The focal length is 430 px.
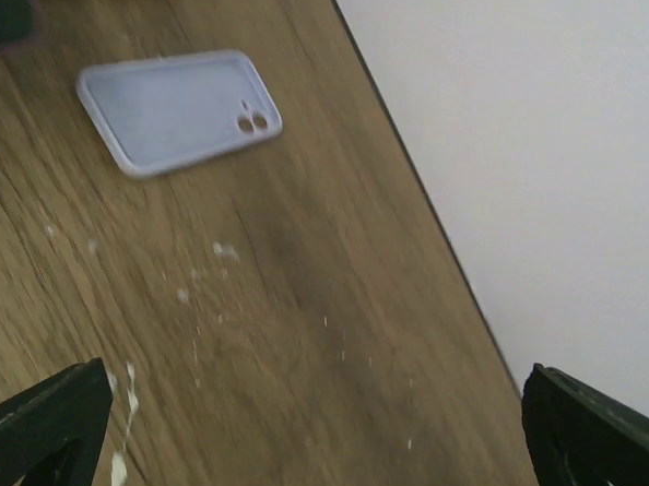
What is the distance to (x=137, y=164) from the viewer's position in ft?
0.91

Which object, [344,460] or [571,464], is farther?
[344,460]

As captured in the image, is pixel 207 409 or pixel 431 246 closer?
pixel 207 409

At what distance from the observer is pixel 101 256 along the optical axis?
0.831ft

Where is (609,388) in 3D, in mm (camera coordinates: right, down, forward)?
(337, 172, 507)

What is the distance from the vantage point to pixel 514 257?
0.52 meters

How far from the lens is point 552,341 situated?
0.53m

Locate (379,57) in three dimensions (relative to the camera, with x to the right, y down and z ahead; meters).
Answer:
(0.069, -0.233, 0.531)

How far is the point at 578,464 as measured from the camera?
3.17 inches

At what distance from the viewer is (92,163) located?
264mm

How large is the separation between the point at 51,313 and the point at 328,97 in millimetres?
326

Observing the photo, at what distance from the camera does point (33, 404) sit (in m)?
0.07

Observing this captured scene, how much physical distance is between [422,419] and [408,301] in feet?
0.37

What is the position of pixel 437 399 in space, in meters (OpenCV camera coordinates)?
(0.114, 0.158, 0.432)

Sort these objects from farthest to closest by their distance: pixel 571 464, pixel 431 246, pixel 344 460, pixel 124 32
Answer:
pixel 431 246, pixel 344 460, pixel 124 32, pixel 571 464

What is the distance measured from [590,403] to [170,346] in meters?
0.24

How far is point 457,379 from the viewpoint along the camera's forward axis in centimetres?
46.4

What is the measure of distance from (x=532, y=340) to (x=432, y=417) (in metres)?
0.21

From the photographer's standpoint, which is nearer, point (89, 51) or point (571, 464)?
point (571, 464)

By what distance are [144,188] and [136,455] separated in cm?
16.4

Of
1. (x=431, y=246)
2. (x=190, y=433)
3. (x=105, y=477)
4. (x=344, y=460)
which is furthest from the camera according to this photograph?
(x=431, y=246)

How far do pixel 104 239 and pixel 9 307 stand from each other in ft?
0.20

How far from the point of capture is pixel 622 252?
44.5cm
